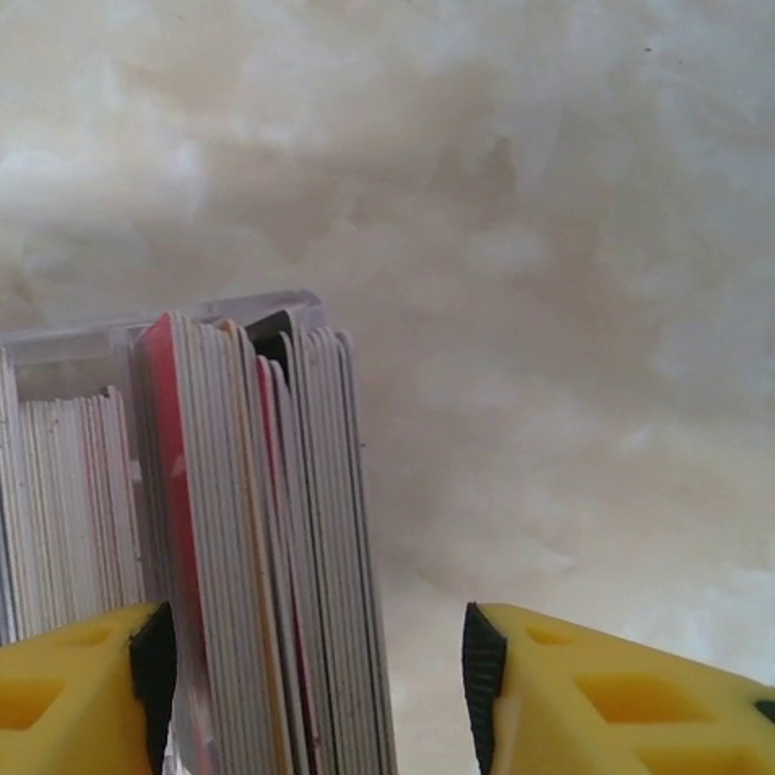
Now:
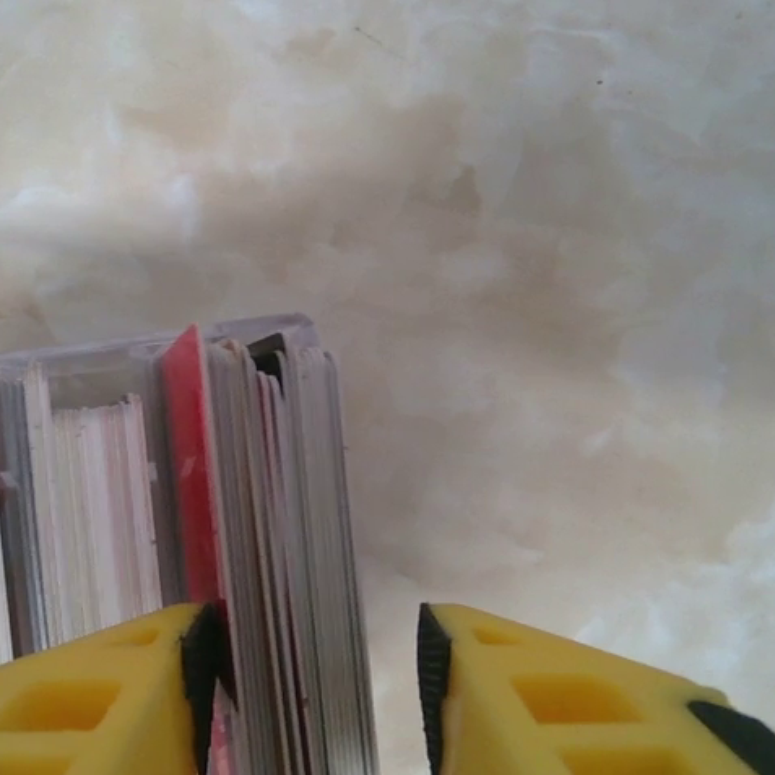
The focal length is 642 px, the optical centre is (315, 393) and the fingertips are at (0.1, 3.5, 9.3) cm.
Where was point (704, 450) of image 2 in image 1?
[749, 451]
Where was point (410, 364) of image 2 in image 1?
[435, 353]
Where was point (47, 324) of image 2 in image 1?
[37, 303]
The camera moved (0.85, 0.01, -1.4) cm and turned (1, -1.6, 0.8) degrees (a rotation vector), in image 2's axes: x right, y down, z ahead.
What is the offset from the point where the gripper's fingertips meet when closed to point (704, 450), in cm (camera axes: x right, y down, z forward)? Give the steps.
Same point in image 1: (749, 451)
Lens distortion: small
Without the rotation = (749, 451) rotated by (-1, 1.6, -0.8) degrees = (777, 457)
Parallax in x = 777 − 704 = 73 px
Pixels from centre = 777 − 315 = 462 px
Depth = (focal length × move right − pixels from centre × move ahead) ÷ parallax = (642 × 0.85 − 462 × (-1.4)) ÷ 73 = (545.7 − (-646.8)) ÷ 73 = 1192.5 ÷ 73 = 16.3 cm
Right of the camera = (x − centre x) × depth ÷ focal length = (704 − 315) × 16.3 ÷ 642 = 9.9 cm
Down from the camera = (y − centre y) × depth ÷ focal length = (450 − 393) × 16.3 ÷ 642 = 1.4 cm
From the fingertips = (right, down, depth) − fingertips = (9.9, 1.4, 16.3) − (0.1, 3.5, 9.3) = (9.8, -2.1, 7.0) cm
Is that point where the fingertips would close? no
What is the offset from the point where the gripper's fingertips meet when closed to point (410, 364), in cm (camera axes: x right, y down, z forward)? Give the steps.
Same point in image 1: (435, 353)
Lens distortion: small
Without the rotation = (435, 353) rotated by (-1, 1.6, -0.8) degrees = (453, 362)
Parallax in x = 453 − 410 = 43 px
Pixels from centre = 453 − 315 = 138 px
Depth = (focal length × move right − pixels from centre × move ahead) ÷ parallax = (642 × 0.85 − 138 × (-1.4)) ÷ 43 = (545.7 − (-193.2)) ÷ 43 = 738.9 ÷ 43 = 17.2 cm
Right of the camera = (x − centre x) × depth ÷ focal length = (410 − 315) × 17.2 ÷ 642 = 2.5 cm
Down from the camera = (y − centre y) × depth ÷ focal length = (364 − 393) × 17.2 ÷ 642 = -0.8 cm
From the fingertips = (right, down, depth) − fingertips = (2.5, -0.8, 17.2) − (0.1, 3.5, 9.3) = (2.4, -4.3, 7.9) cm
Is that point where the fingertips would close? no
